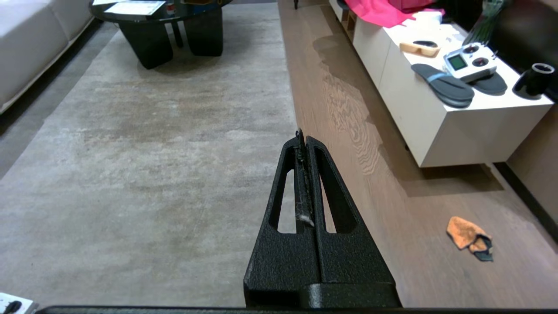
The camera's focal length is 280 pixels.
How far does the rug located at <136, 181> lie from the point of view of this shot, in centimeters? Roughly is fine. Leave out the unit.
129
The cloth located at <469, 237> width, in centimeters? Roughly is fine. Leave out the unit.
9
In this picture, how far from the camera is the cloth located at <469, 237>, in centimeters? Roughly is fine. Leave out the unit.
106
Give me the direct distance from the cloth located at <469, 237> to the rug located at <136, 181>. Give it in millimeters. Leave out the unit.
1401
